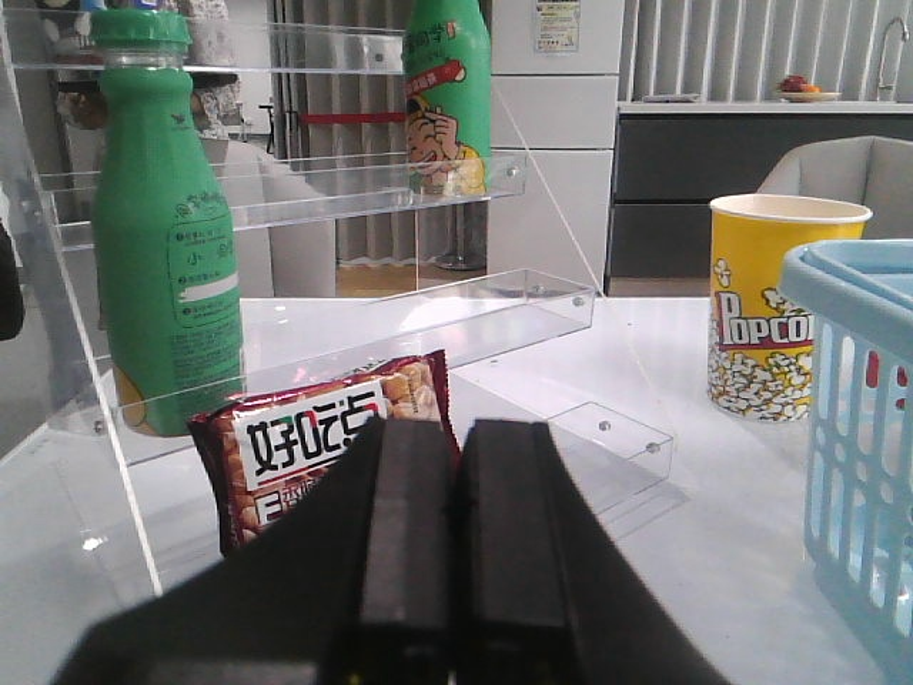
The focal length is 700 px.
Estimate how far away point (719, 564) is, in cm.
42.0
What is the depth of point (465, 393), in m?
0.652
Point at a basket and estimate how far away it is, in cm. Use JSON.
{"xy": [853, 284], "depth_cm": 31.7}
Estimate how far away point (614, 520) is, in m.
0.463
